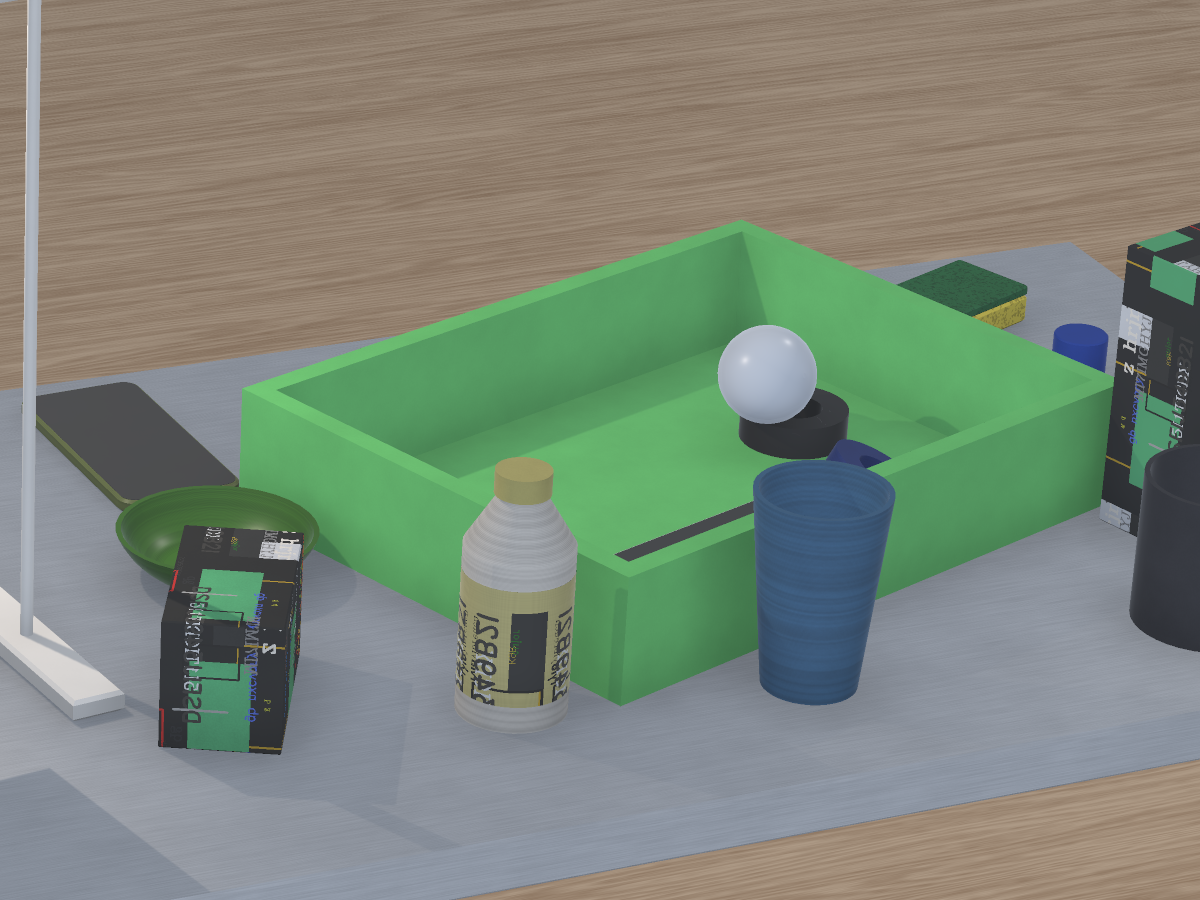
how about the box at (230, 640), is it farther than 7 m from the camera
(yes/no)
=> no
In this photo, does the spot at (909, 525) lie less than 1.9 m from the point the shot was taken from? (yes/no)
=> no
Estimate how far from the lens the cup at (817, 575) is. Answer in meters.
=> roughly 2.75 m
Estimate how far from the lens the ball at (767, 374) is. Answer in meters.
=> roughly 3.02 m
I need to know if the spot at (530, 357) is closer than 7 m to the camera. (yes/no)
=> yes
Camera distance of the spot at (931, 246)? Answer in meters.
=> roughly 5.17 m
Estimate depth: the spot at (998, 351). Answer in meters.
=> roughly 3.05 m
